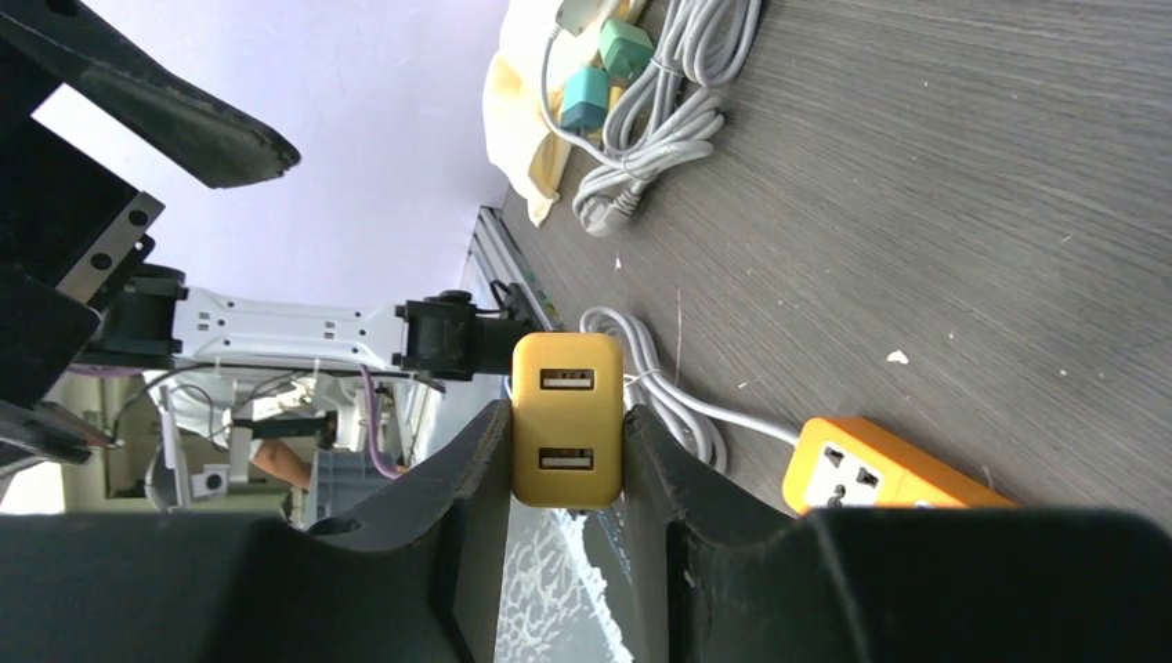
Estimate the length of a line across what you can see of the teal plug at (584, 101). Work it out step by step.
Actual size ≈ 5.5 cm
Endpoints: (581, 133), (589, 66)
Size in the image = √((589 - 581)² + (133 - 66)²) = 67 px
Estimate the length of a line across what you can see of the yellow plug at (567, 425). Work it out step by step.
Actual size ≈ 3.9 cm
Endpoints: (567, 333), (567, 507)
Size in the image = 507 - 333 = 174 px
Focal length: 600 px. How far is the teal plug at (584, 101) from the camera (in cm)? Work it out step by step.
Distance = focal length × actual size / size in the image = 600 × 5.5 / 67 = 49.3 cm
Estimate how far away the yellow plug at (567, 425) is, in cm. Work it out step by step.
Distance = focal length × actual size / size in the image = 600 × 3.9 / 174 = 13.4 cm
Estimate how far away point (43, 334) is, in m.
0.190
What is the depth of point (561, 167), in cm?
62.6
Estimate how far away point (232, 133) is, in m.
0.170
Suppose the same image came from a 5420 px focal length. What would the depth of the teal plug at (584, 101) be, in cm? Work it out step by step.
Distance = focal length × actual size / size in the image = 5420 × 5.5 / 67 = 444.9 cm
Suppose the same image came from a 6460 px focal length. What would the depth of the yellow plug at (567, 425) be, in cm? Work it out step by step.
Distance = focal length × actual size / size in the image = 6460 × 3.9 / 174 = 144.8 cm
